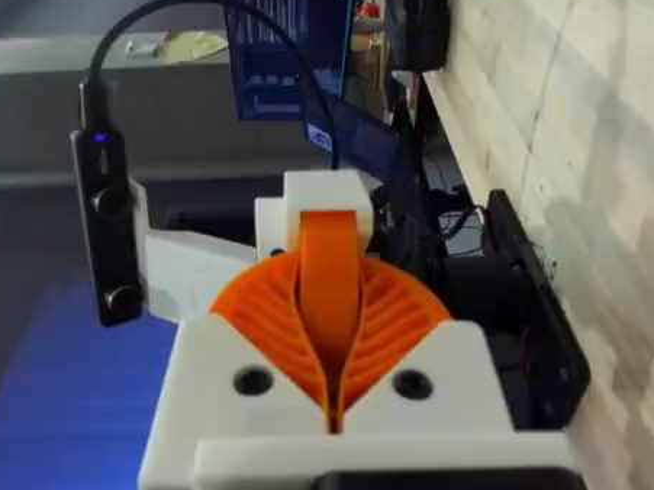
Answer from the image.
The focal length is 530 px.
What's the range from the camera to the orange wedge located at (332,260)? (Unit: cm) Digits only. 14.4
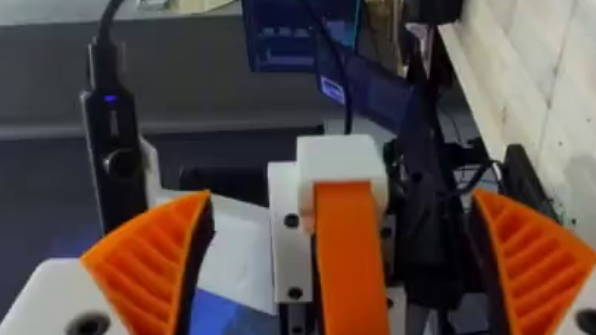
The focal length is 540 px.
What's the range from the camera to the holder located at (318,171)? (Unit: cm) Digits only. 20.4
